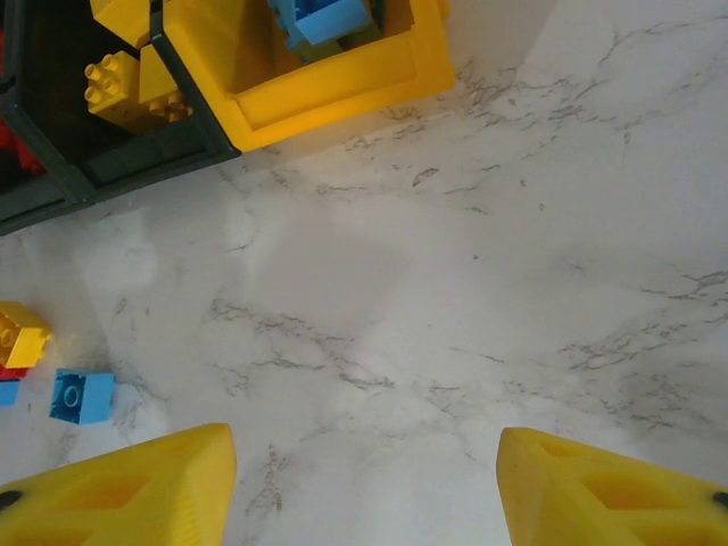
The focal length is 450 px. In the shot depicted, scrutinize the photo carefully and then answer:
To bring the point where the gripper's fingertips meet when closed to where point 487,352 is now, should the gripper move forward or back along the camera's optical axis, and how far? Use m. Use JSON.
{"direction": "forward", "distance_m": 0.111}

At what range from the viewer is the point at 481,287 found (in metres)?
0.210

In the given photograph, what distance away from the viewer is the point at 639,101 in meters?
0.193

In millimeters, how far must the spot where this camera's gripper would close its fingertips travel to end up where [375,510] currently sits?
144

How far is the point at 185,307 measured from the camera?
11.12 inches

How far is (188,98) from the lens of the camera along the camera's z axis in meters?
0.228

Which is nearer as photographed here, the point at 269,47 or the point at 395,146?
the point at 395,146

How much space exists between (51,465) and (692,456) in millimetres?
381

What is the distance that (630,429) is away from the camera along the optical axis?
0.583ft

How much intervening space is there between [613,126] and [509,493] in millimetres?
174

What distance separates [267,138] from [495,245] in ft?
0.422

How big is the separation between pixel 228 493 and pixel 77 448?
0.928 feet

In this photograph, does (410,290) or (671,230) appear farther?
(410,290)

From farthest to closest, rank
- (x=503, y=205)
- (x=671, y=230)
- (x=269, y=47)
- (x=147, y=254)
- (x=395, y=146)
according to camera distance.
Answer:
(x=147, y=254) → (x=269, y=47) → (x=395, y=146) → (x=503, y=205) → (x=671, y=230)

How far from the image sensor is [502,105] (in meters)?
0.218

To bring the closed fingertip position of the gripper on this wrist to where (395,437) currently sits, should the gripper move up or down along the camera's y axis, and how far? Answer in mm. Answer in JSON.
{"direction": "down", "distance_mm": 42}

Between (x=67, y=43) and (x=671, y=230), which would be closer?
(x=671, y=230)

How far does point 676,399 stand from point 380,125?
0.186m

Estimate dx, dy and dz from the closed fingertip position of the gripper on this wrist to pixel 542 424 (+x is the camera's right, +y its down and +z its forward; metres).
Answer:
(0.076, 0.028, 0.098)

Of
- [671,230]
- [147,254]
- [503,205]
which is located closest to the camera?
[671,230]

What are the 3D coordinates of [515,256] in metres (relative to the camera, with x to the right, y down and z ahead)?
(0.070, -0.009, 0.205)

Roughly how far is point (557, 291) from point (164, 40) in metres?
0.215

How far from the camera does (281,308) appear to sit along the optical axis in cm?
25.3

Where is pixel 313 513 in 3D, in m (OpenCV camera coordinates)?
(-0.026, 0.121, 0.228)

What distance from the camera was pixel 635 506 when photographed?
0.231 feet

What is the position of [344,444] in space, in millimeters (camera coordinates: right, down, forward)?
(-10, 85, 226)

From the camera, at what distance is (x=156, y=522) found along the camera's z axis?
62mm
